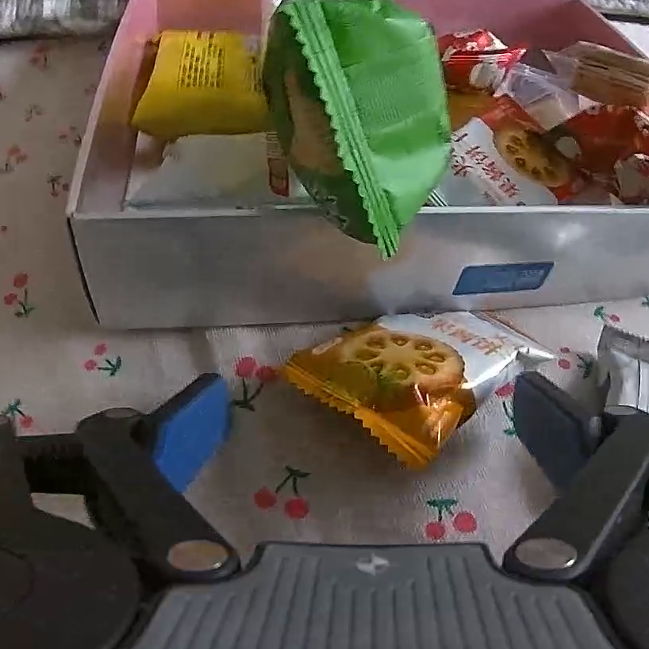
[request] Dragging the mouse pointer from the green snack packet at (x=355, y=90) to the yellow packet at (x=205, y=76) in this image, which way would it move, right or left?
[reply] Left.
[request] Suppose the green snack packet at (x=355, y=90) is pushed on its right side, camera view. Does it slide toward the yellow packet at (x=205, y=76)?
[reply] Yes.
[request] Is the sign of range_to(the yellow packet at (x=205, y=76)) minus range_to(the green snack packet at (x=355, y=90)) negative or positive?
[reply] Positive.
[request] Pulled directly away from the camera, would the yellow packet at (x=205, y=76) lead the way ahead of the green snack packet at (x=355, y=90)?
[reply] Yes.
[request] To get the silver box at (x=183, y=266) out of the picture by the shortest sideways route, do I slide it right or left?
[reply] Left.
